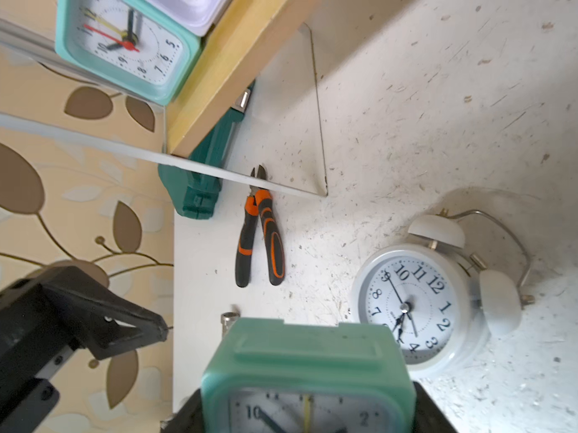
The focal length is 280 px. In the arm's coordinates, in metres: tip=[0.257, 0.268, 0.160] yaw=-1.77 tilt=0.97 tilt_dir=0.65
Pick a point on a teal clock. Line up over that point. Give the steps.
Teal clock: at (115, 37)
Spot straight below the gripper: (303, 404)
Error right in the picture ≈ -0.095 m
Error up in the picture ≈ 0.158 m
Picture right, in the arm's axes = (cos(yaw), sin(yaw)) = (cos(-1.77), sin(-1.77)) = (-0.198, -0.980)
Picture up, in the arm's axes = (-sin(yaw), cos(yaw)) = (0.980, -0.198)
Move = error right × picture right + error up × picture up = -0.095 × (-0.198, -0.980) + 0.158 × (0.980, -0.198) = (0.174, 0.062) m
Goal = tip + move = (0.257, 0.268) + (0.174, 0.062) = (0.431, 0.330) m
Distance to move = √(0.174² + 0.062²) = 0.185 m
Lined up before moving (within 0.02 m)? 0.185 ≥ 0.02, so no
